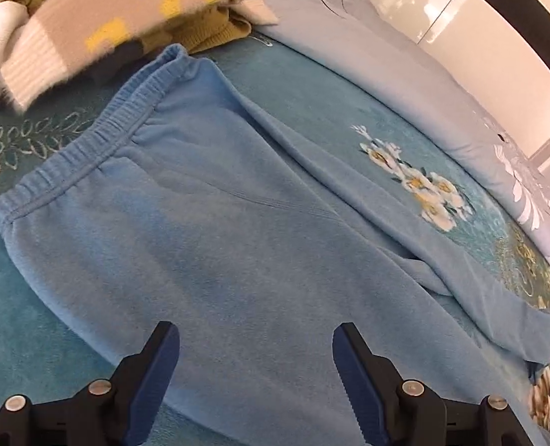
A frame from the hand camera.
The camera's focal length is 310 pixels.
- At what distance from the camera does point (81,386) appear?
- It's 11.2cm away.
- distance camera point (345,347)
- About 9.8cm from the camera.
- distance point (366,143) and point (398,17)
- The distance is about 150.5cm.
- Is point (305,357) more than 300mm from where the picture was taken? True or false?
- false
